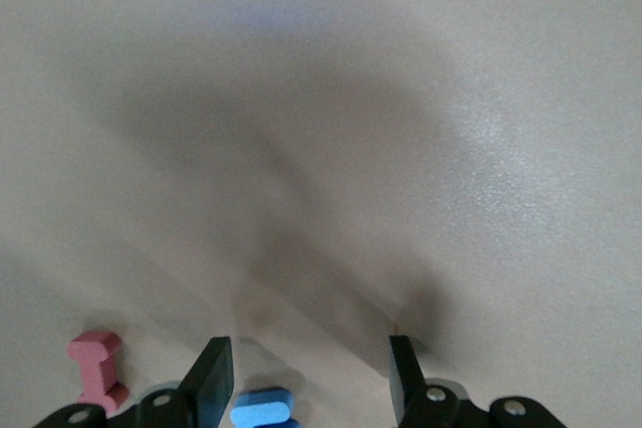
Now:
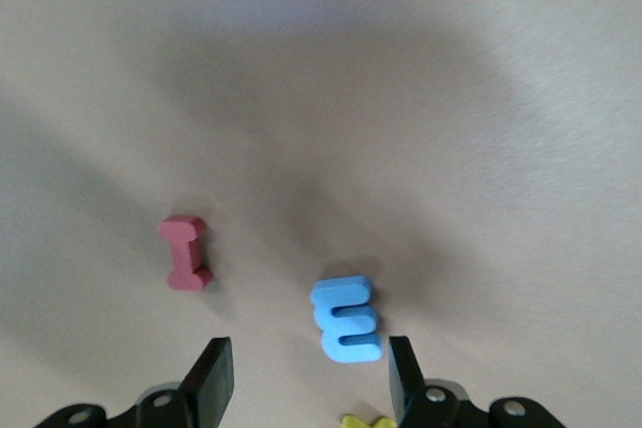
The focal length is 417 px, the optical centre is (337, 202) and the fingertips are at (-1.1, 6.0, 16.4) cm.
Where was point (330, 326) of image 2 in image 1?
out of view
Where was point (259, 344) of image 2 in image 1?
out of view
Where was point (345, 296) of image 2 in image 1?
[266, 414]
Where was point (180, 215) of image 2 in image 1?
[94, 331]
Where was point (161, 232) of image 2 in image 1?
[70, 353]
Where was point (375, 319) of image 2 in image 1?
out of view
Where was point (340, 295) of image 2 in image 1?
[262, 413]
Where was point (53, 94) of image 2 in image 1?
out of view
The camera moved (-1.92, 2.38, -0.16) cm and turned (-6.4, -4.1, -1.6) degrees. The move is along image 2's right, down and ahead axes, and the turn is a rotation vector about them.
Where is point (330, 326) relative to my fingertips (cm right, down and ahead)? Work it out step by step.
Same point in image 1: out of view, so can't triangulate
Depth ~ 16.8 cm
Right of the camera = (x - centre x) * depth / focal length = (330 - 337) * 16.8 / 417 = -0.3 cm
Down from the camera = (y - centre y) * depth / focal length = (326 - 202) * 16.8 / 417 = 5.0 cm
Offset = (right, down, depth) - fingertips = (-0.3, 5.0, 16.8) - (-1.1, 6.0, 16.4) = (0.8, -1.0, 0.4) cm
Between the fingers? maybe
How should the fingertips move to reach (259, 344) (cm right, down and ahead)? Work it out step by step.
Same point in image 1: out of view, so can't triangulate
Depth ~ 19.0 cm
Right of the camera = (x - centre x) * depth / focal length = (259 - 337) * 19.0 / 417 = -3.6 cm
Down from the camera = (y - centre y) * depth / focal length = (344 - 202) * 19.0 / 417 = 6.5 cm
Offset = (right, down, depth) - fingertips = (-3.6, 6.5, 19.0) - (-1.1, 6.0, 16.4) = (-2.5, 0.5, 2.6) cm
Between the fingers? no
